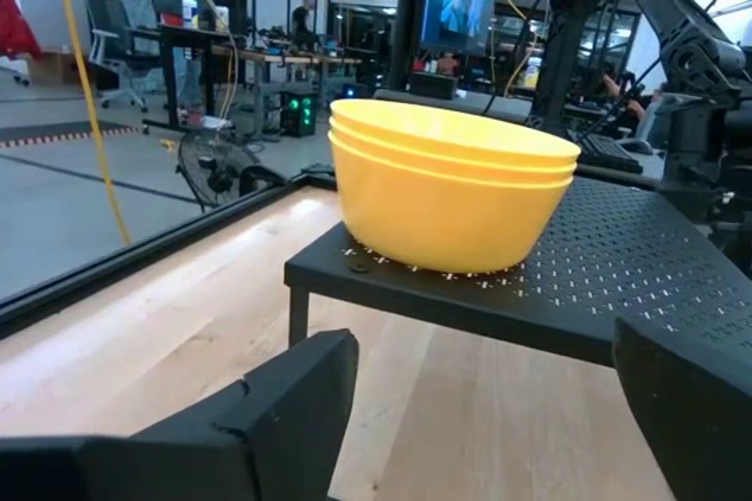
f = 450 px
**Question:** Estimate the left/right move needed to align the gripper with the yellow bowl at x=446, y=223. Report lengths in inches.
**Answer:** Roughly 0.3 in left.

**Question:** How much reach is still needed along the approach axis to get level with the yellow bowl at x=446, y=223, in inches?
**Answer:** 3.4 in ahead.

